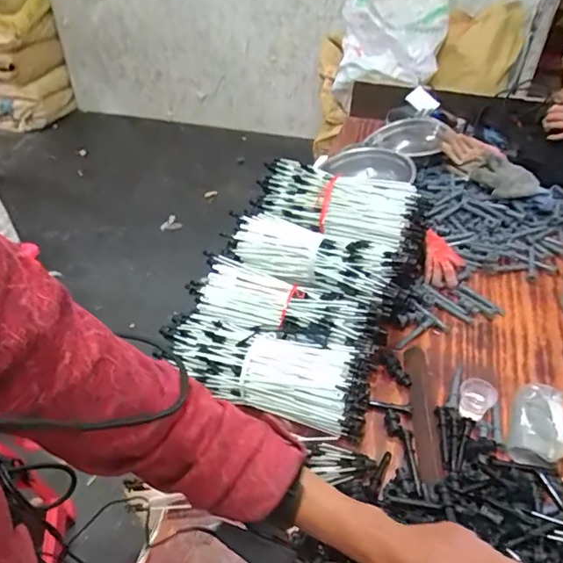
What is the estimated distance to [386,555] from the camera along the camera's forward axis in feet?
1.315

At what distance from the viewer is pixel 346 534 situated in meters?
0.409

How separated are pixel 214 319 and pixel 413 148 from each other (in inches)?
32.00

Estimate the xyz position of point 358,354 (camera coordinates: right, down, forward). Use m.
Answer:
(0.110, 0.104, 0.709)

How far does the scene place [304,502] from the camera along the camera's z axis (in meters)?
0.412

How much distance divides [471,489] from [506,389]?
0.225m

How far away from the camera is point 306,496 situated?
0.413 metres

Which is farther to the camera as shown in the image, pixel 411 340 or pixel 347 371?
pixel 411 340

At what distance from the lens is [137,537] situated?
4.663ft

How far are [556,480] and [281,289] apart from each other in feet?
1.556

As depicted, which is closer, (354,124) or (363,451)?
(363,451)

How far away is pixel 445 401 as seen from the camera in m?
0.778

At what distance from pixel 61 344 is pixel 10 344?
0.049m

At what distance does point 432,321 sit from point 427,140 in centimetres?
61.0

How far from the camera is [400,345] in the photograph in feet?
2.863

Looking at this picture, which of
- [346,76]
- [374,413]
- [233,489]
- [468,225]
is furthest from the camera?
[346,76]

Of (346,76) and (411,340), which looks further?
(346,76)

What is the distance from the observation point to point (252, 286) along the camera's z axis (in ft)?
2.758

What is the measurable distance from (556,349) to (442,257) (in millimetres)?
268

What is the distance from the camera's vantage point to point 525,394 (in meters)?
0.726

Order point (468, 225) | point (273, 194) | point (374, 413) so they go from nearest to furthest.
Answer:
point (374, 413) < point (273, 194) < point (468, 225)

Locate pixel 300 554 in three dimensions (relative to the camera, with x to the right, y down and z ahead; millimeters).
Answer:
(23, 331, 595)

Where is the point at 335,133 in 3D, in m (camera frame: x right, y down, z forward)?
(0.295, -0.818, 2.816)
